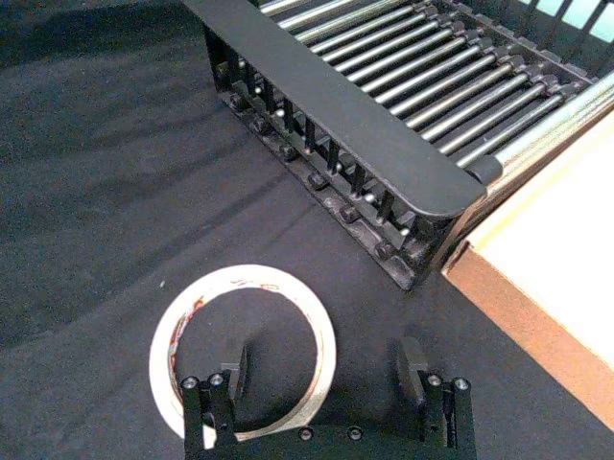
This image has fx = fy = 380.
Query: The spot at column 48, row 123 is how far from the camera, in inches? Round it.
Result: 11 in.
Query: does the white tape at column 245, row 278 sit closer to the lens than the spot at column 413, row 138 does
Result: No.
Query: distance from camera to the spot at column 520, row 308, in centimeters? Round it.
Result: 18 cm.
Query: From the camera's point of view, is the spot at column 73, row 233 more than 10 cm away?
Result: Yes.
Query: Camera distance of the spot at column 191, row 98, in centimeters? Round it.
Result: 31 cm.
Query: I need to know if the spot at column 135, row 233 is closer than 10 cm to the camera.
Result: No.
